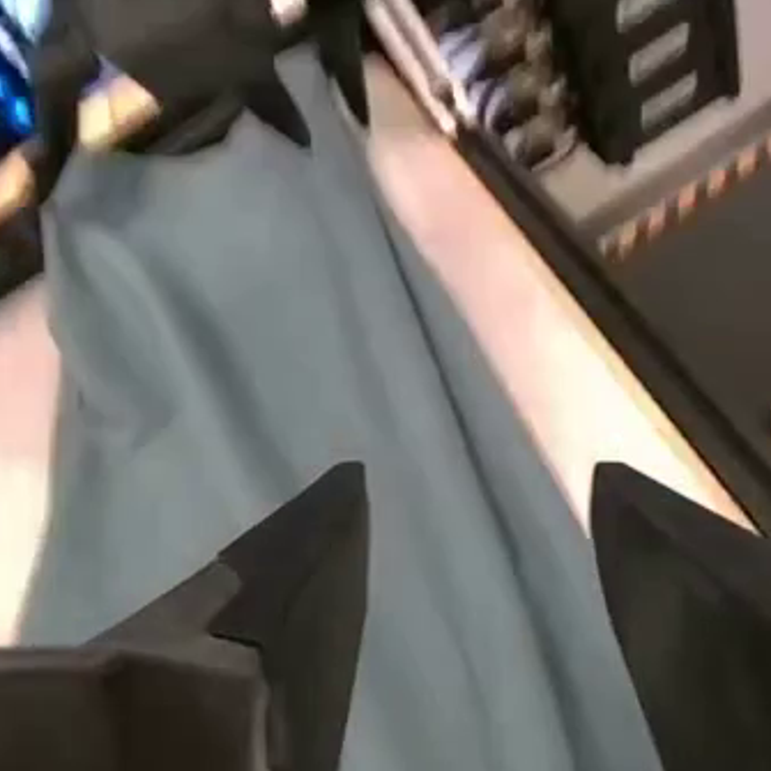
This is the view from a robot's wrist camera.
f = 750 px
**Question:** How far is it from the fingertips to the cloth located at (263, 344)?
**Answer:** 26.8 cm.

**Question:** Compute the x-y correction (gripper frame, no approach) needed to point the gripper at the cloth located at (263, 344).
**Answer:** Left 8.2 cm, down 5.6 cm.

